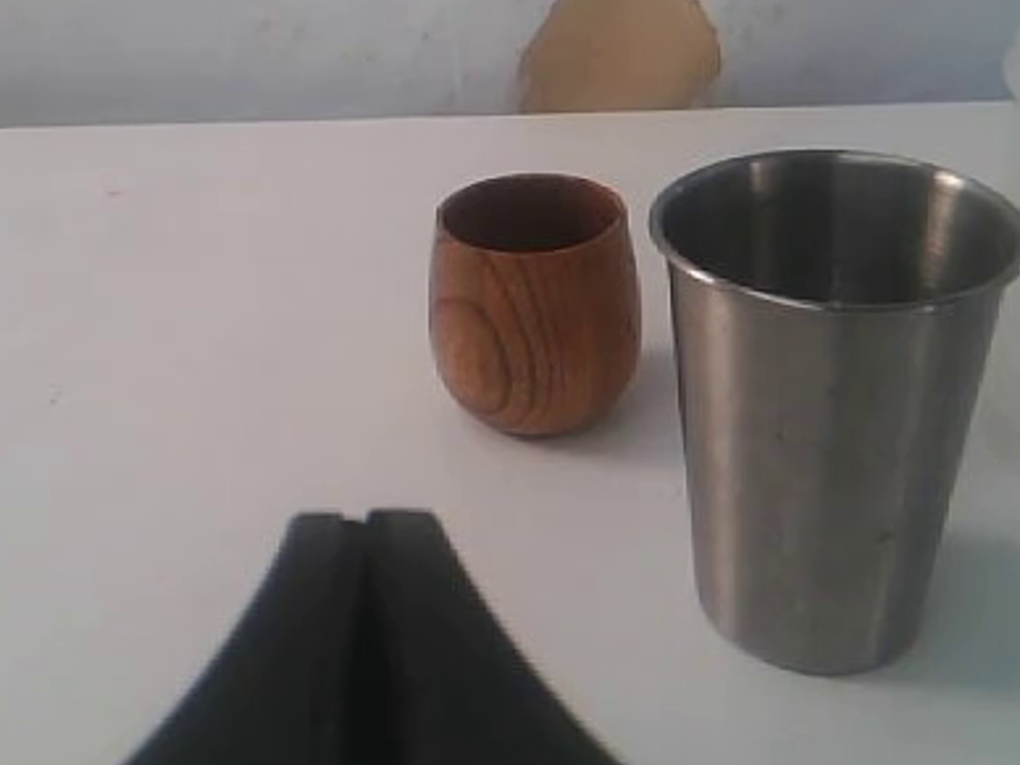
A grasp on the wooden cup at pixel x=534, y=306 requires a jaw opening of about 7 centimetres.
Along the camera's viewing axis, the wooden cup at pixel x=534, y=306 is 42 centimetres out.
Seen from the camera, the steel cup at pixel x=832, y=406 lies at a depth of 30 centimetres.
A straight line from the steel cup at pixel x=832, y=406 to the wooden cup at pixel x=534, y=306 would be 13 centimetres long.
